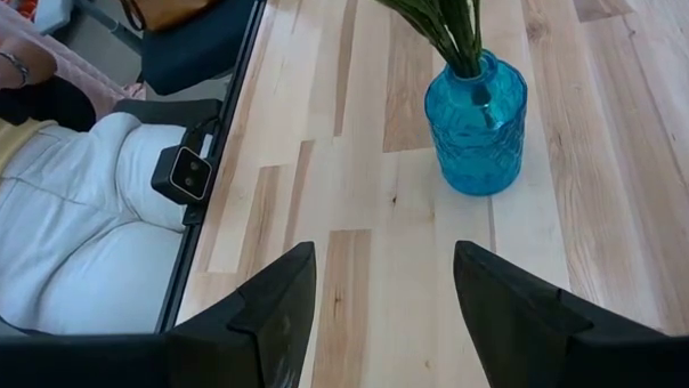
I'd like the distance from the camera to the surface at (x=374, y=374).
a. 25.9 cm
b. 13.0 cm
a
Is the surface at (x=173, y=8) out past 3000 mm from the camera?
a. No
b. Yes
a
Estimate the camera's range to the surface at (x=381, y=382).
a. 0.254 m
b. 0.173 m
a
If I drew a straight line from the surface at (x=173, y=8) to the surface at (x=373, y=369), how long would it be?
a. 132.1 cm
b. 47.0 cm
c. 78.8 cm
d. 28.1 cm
a
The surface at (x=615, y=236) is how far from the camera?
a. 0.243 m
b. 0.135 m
a
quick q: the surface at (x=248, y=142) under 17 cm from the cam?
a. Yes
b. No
b
